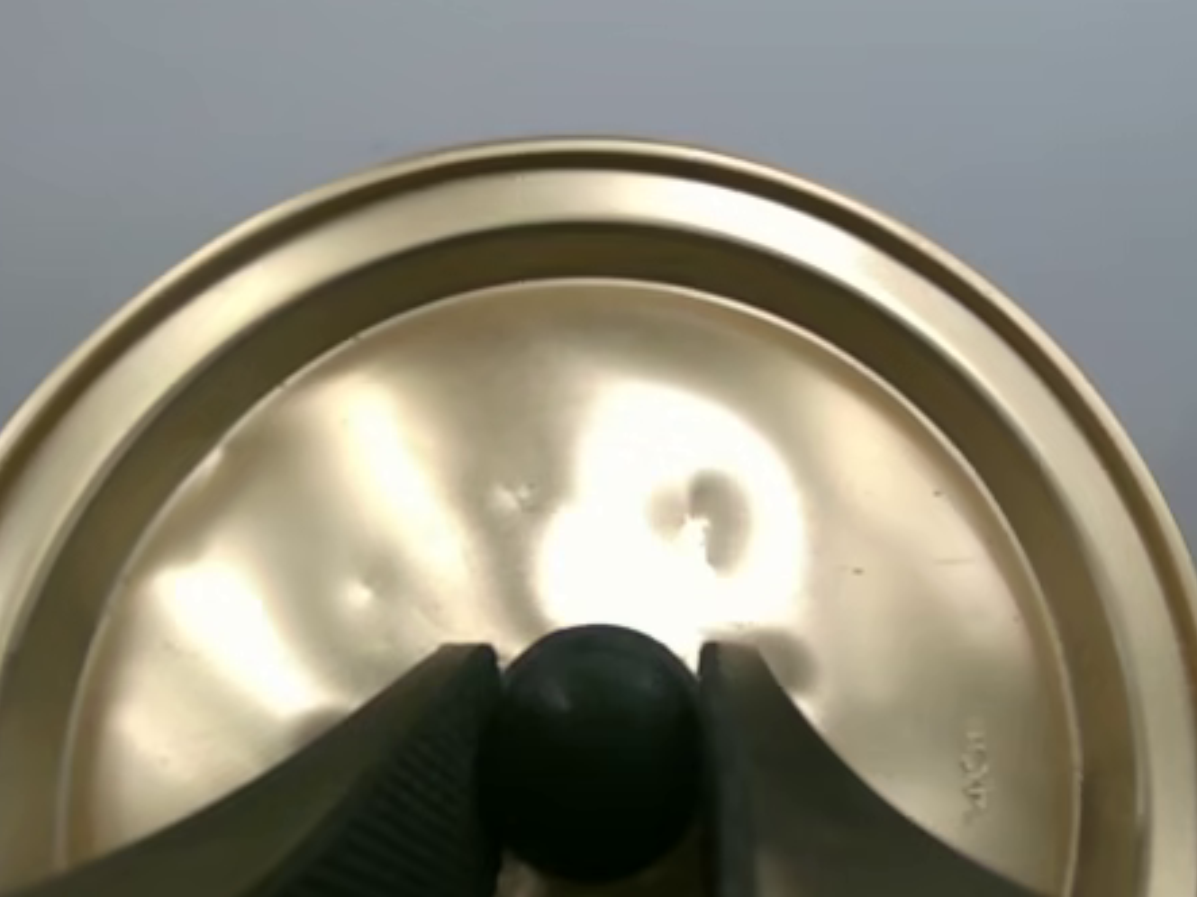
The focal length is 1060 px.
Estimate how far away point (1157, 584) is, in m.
0.145
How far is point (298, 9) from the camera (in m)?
0.326
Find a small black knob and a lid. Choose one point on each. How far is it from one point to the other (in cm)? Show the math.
Small black knob: at (590, 763), depth ~ 11.5 cm
Lid: at (506, 393), depth ~ 14.3 cm
Gap across the image ~ 4.4 cm
Depth gap = 14.3 - 11.5 = 2.8 cm
Total distance = sqrt(gap across the image**2 + depth gap**2) = sqrt(4.4**2 + 2.8**2) = 5.2 cm
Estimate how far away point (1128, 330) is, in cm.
46.7
